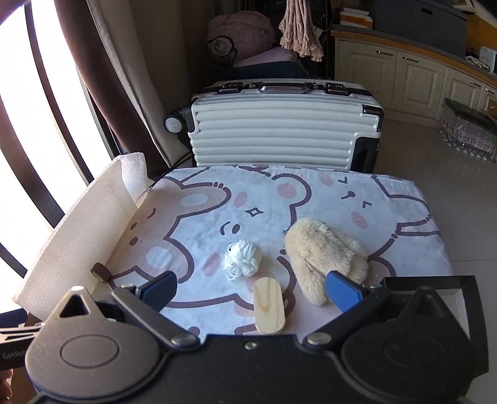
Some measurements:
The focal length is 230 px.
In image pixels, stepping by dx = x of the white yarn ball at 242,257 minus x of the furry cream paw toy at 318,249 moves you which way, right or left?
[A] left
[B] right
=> [A]
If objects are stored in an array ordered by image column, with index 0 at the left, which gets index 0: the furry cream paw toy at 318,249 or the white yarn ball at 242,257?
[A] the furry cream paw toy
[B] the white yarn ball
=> [B]
